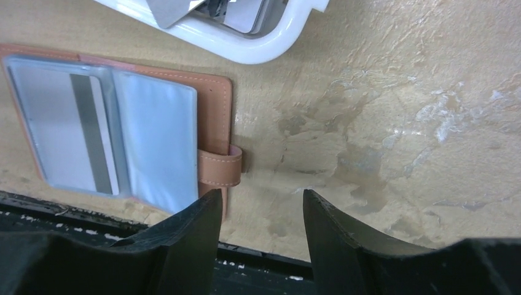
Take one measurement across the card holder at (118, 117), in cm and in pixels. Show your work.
Physical span ≈ 15.3 cm
Edges: (19, 116), (241, 152)
Span in pixels = √((241 - 19)² + (152 - 116)²) = 225 px
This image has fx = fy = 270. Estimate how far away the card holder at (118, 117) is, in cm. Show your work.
Depth = focal length × physical span / span in pixels = 270 × 15.3 / 225 = 18.4 cm
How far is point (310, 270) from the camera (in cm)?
20.1
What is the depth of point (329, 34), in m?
0.131
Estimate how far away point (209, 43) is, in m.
0.104
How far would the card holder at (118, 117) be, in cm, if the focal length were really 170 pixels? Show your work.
Depth = focal length × physical span / span in pixels = 170 × 15.3 / 225 = 11.6 cm
